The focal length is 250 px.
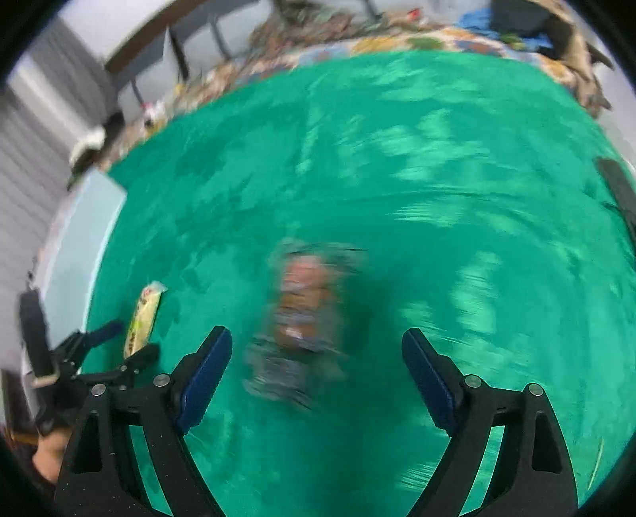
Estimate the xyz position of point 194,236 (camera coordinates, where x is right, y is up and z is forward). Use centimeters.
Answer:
(-12.8, 2.9, 23.7)

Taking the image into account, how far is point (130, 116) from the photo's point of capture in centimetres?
104.5

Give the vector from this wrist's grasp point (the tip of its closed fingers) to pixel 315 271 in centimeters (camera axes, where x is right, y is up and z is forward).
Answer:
(-0.1, 3.1, 2.5)

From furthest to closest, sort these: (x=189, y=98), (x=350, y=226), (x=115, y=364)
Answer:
(x=189, y=98) → (x=115, y=364) → (x=350, y=226)

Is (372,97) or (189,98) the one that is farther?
(189,98)

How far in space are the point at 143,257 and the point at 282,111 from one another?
0.884 ft

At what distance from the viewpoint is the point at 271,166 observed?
242 millimetres

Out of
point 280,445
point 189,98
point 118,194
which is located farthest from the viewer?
point 189,98

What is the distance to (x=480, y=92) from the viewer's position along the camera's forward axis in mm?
206

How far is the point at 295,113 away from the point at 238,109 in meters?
0.133

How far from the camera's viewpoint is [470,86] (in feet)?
0.706

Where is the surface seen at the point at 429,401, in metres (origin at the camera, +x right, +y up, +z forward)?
(0.043, -0.051, 0.074)

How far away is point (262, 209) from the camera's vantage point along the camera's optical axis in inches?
8.62

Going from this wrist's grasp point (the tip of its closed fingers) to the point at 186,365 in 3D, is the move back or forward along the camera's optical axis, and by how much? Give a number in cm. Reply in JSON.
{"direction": "back", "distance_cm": 5.3}

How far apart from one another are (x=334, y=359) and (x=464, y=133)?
0.238 meters

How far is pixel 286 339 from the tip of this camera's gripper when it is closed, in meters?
0.023

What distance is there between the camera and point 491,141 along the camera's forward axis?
0.174 meters

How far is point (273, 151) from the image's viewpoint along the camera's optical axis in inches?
9.99

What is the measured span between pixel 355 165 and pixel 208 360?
0.193 meters

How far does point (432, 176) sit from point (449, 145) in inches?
1.91

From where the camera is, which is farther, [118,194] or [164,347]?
[118,194]

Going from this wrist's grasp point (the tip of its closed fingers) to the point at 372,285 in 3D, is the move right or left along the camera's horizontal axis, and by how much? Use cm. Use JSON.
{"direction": "right", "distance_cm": 3.7}

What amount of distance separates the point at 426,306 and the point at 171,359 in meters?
0.217

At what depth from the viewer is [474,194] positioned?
6.31 inches

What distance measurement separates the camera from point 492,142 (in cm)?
17.3

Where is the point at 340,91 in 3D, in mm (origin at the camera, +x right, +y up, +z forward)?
(34, 232, 273)

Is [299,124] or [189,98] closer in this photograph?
[299,124]
